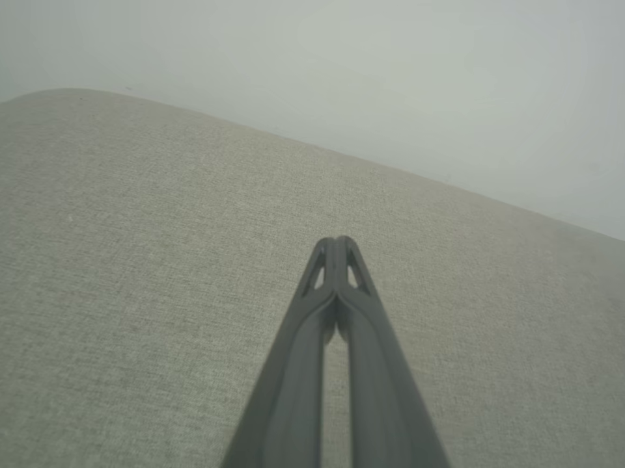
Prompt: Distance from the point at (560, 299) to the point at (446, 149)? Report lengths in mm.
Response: Approx. 375 mm

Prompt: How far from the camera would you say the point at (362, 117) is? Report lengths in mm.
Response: Approx. 577 mm

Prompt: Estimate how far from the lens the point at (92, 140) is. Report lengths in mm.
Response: Approx. 333 mm

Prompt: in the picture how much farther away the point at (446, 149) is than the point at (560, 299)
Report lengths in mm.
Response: Approx. 293 mm

